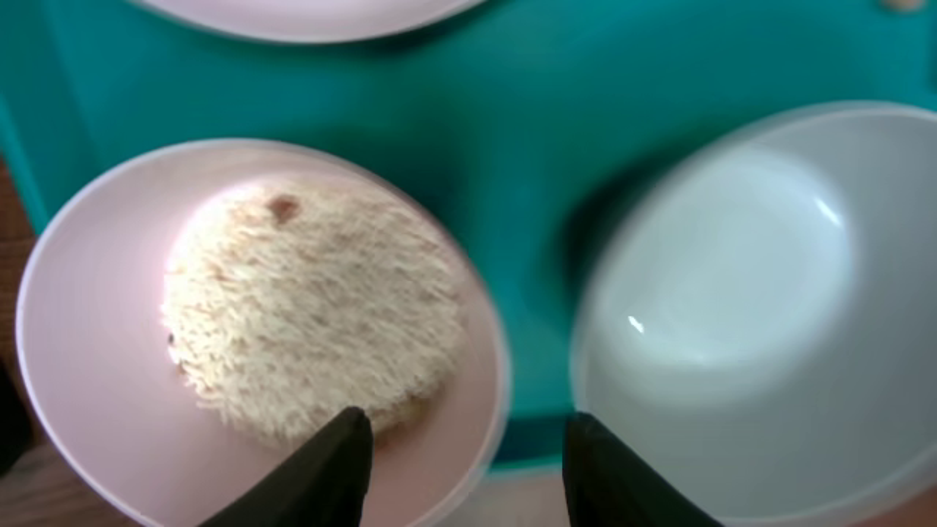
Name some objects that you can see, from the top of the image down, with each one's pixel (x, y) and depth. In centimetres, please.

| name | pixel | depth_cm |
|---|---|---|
| teal tray | [507, 120] | 15.1 |
| white bowl | [760, 330] | 17.2 |
| pink bowl | [101, 379] | 13.1 |

